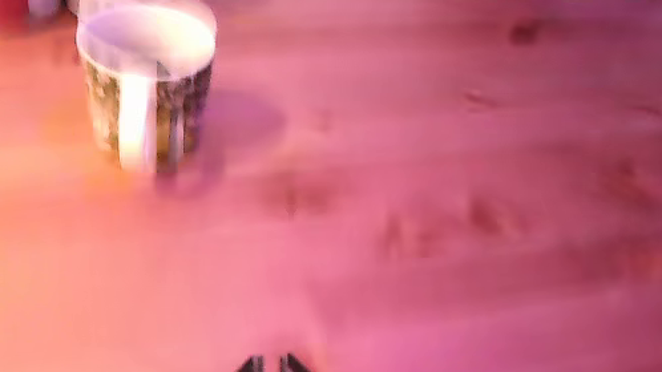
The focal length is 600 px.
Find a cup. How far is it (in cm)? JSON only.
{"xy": [145, 49], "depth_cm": 40.3}
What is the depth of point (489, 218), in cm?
41.1
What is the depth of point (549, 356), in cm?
34.2
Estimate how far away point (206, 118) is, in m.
0.445
